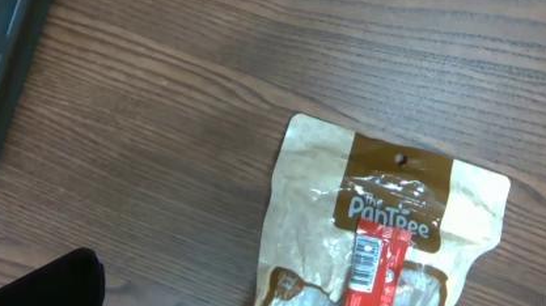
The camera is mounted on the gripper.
The brown snack bag at 317,202 is at a depth of 10.5 in.
The real-world distance between the spot at 246,158 and the brown snack bag at 317,202 is approximately 2.3 in.
Seen from the camera, of the spot at 393,160 and the spot at 49,258 the further one is the spot at 49,258.
The spot at 300,126 sits 11.2 in from the camera.
The estimated depth of the spot at 62,144 from the camera is 12.1 in.
The vector from the spot at 300,126 to the spot at 62,144 has a length of 6.5 in.
As far as I can tell, the spot at 246,158 is 11.6 in from the camera.
The estimated depth of the spot at 517,85 from the camera is 10.5 in.
